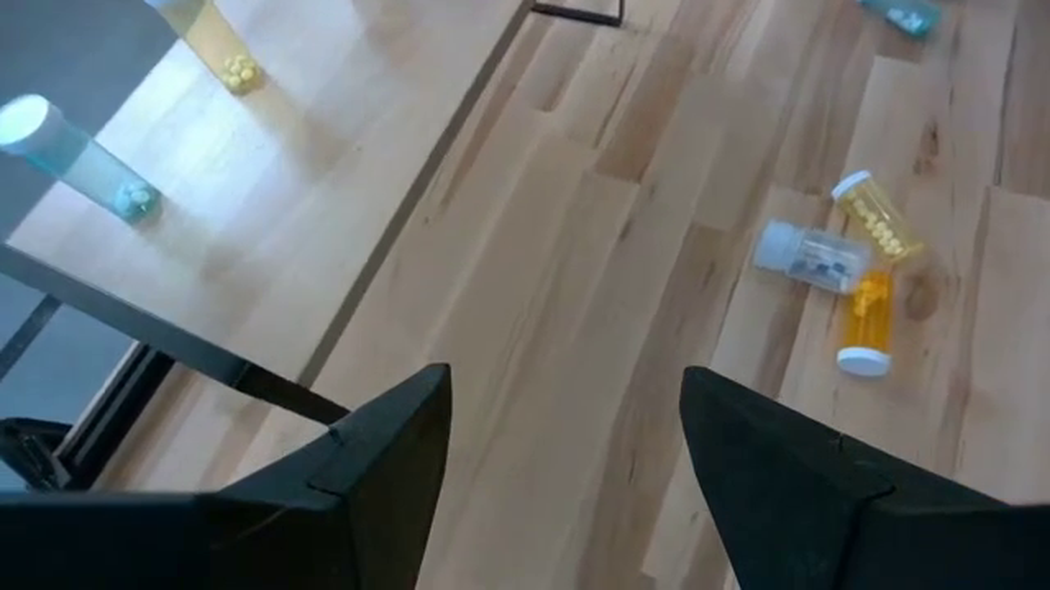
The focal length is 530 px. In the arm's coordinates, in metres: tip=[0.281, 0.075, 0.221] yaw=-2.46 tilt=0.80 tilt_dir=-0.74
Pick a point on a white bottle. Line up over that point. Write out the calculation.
White bottle: at (822, 259)
Spot straight below the gripper: (605, 497)
Error right in the image ≈ 0.148 m
Error up in the image ≈ 0.140 m
Image right, in the arm's axes = (cos(yaw), sin(yaw)) = (cos(-2.46), sin(-2.46)) = (-0.777, -0.630)
Image up, in the arm's axes = (-sin(yaw), cos(yaw)) = (0.630, -0.777)
Move = error right * image right + error up * image up = 0.148 * (-0.777, -0.630) + 0.140 * (0.630, -0.777) = (-0.027, -0.202) m
New position = tip + move = (0.281, 0.075) + (-0.027, -0.202) = (0.254, -0.127) m
Length of the move = sqrt((-0.027)^2 + (-0.202)^2) = 0.204 m
Already lined up (within 0.02 m)? 0.204 >= 0.02, so no
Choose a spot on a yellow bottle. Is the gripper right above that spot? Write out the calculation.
Yellow bottle: at (865, 359)
Spot straight below the gripper: (605, 497)
Error right in the image ≈ 0.155 m
Error up in the image ≈ 0.071 m
Image right, in the arm's axes = (cos(yaw), sin(yaw)) = (cos(-2.46), sin(-2.46)) = (-0.777, -0.630)
Image up, in the arm's axes = (-sin(yaw), cos(yaw)) = (0.630, -0.777)
Move = error right * image right + error up * image up = 0.155 * (-0.777, -0.630) + 0.071 * (0.630, -0.777) = (-0.076, -0.153) m
New position = tip + move = (0.281, 0.075) + (-0.076, -0.153) = (0.205, -0.078) m
Length of the move = sqrt((-0.076)^2 + (-0.153)^2) = 0.171 m
Lined up (within 0.02 m)? 0.171 >= 0.02, so no
